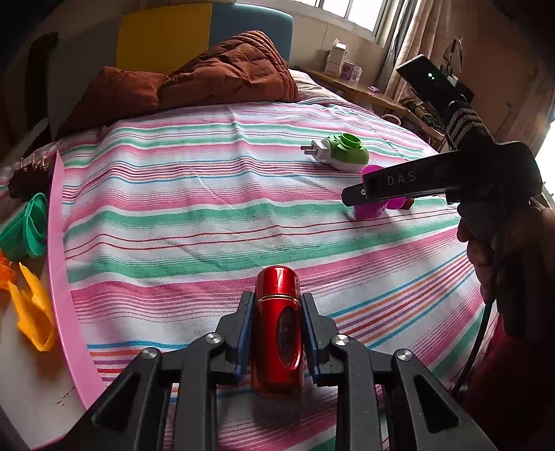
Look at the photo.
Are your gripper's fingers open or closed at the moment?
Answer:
Partly open, around an object.
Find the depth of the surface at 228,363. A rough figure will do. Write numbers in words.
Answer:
Seven centimetres
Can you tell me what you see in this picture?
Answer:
Black gripper fingers are around a shiny red object above a striped bed, with a hand holding a black power tool on the right, a few colourful items on the bed and a window in the background.
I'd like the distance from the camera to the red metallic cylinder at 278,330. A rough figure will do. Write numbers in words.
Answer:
Nine centimetres
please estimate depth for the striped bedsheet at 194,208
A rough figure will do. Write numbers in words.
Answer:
Sixteen centimetres
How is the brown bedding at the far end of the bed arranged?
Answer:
It is bunched up in a heap.
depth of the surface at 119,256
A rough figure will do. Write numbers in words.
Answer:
Twelve centimetres
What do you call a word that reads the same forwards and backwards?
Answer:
A word that reads the same in both directions is called a palindrome.
